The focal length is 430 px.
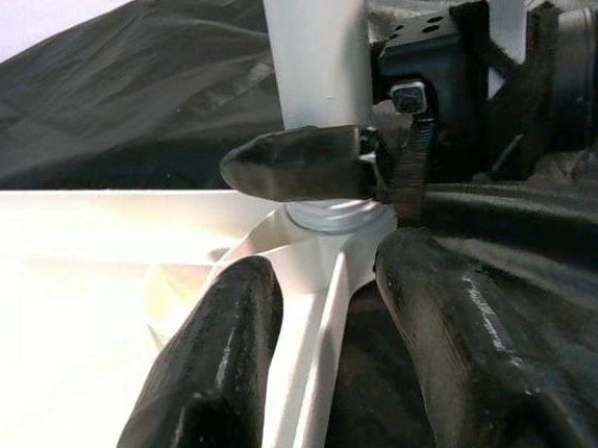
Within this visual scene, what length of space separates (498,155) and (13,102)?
1.474 feet

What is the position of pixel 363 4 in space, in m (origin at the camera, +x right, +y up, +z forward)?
(0.021, 0.073, 0.140)

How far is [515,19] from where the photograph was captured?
11.8 centimetres

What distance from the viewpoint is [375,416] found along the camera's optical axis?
0.461ft

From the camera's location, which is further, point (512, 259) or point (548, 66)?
point (512, 259)

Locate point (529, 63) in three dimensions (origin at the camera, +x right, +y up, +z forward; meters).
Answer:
(0.067, 0.047, 0.122)

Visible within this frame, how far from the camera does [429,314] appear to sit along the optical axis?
7.2 centimetres

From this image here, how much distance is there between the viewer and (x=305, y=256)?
0.574ft

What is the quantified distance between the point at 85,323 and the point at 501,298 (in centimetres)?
18.5

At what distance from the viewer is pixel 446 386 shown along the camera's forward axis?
67mm

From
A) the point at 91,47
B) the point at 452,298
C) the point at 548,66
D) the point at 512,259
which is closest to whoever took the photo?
the point at 452,298

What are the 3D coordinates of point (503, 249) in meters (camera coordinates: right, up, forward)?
(0.092, -0.011, 0.192)

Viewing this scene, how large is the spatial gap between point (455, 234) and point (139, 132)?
23.3 cm

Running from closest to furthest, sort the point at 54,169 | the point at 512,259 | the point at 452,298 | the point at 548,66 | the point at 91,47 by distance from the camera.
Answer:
the point at 452,298 < the point at 548,66 < the point at 512,259 < the point at 54,169 < the point at 91,47

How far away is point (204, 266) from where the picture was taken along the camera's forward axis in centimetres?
19.5

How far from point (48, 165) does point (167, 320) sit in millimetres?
198

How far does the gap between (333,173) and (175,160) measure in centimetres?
16.8

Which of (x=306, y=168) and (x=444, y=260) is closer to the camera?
(x=444, y=260)

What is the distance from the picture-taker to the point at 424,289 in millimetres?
75

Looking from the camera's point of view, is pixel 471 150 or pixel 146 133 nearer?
pixel 471 150

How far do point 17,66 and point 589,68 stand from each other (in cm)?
54.3

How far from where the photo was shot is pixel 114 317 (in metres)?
0.194

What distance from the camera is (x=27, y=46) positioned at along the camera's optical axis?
50.0 cm
